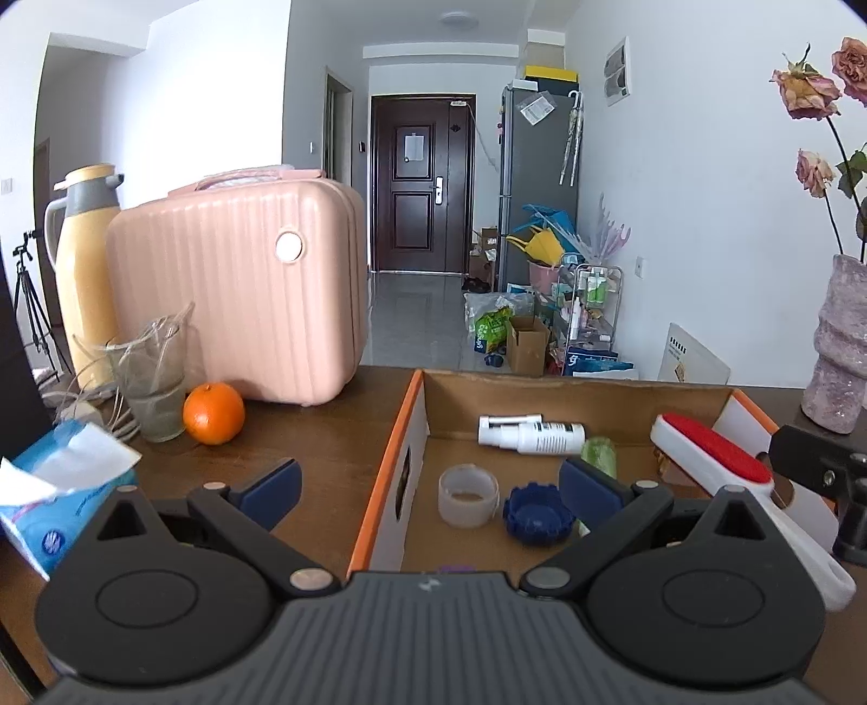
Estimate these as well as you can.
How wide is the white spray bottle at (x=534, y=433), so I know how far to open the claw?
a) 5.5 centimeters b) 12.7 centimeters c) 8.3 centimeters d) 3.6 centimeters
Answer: d
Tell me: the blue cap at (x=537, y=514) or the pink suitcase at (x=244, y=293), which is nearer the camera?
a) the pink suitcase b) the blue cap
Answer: b
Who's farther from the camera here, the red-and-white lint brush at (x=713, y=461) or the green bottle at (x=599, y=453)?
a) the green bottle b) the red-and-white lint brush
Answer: a
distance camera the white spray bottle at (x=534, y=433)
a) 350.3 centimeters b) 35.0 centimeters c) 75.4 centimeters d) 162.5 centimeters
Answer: b
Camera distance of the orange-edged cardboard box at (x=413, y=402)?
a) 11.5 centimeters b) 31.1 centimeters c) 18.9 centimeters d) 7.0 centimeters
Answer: b
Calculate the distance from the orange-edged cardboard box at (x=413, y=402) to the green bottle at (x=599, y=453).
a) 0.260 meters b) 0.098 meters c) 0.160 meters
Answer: c
